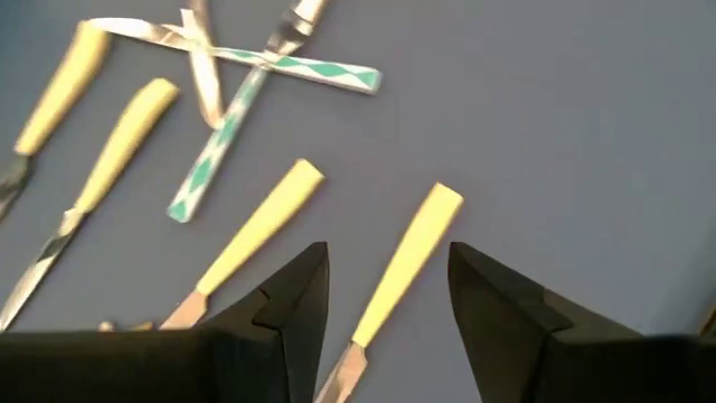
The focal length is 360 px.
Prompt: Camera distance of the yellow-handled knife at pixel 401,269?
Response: It's about 224 millimeters away.

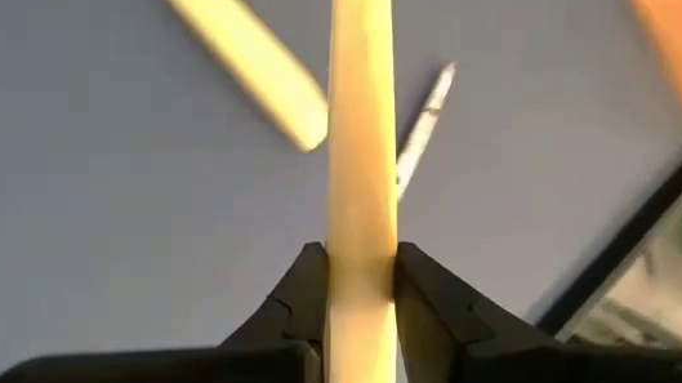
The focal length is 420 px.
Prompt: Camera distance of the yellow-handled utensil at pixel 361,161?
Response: It's about 91 millimeters away.

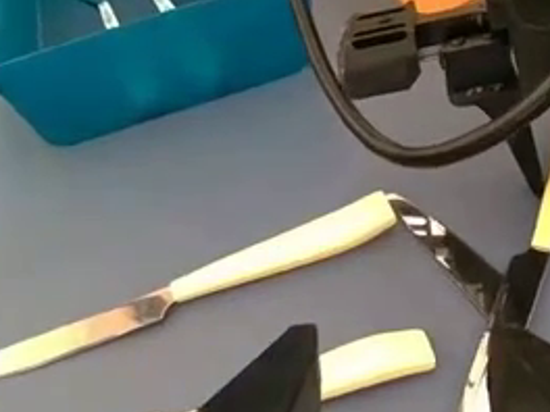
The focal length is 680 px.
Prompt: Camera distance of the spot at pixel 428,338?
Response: It's about 283 millimeters away.

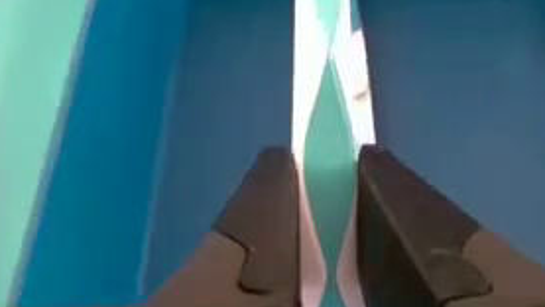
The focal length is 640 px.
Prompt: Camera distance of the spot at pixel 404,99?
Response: It's about 255 millimeters away.

